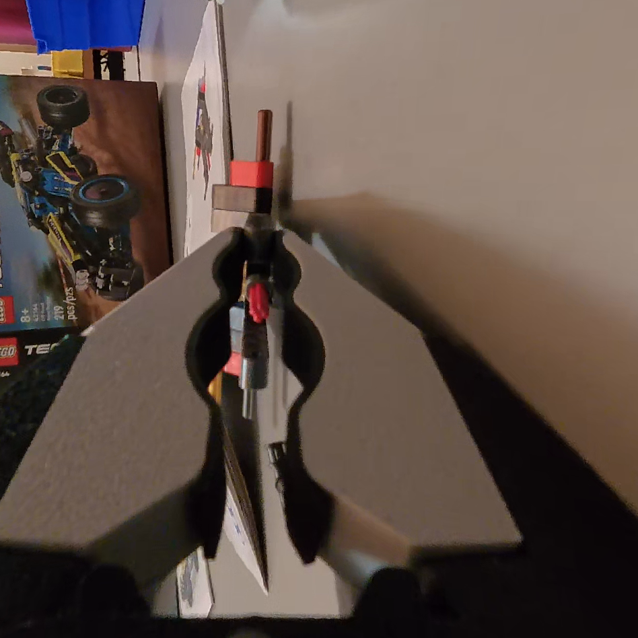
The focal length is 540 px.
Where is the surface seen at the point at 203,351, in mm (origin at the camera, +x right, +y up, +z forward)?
(-22, -6, 96)

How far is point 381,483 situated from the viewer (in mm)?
74

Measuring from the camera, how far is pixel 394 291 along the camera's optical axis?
12.0 centimetres

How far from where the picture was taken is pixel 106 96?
0.39 metres

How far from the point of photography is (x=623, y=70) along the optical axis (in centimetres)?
6.9

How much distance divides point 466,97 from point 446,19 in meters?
0.02

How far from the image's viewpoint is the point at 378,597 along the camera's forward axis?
0.06 meters

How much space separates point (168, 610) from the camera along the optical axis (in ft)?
1.81

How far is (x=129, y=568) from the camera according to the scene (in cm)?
6.5

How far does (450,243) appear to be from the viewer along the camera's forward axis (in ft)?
0.33

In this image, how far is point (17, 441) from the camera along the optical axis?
73 mm

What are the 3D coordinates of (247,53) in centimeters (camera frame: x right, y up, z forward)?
(-2.9, 10.3, 20.3)

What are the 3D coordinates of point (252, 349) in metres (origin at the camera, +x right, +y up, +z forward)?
(-0.019, -0.008, 0.143)
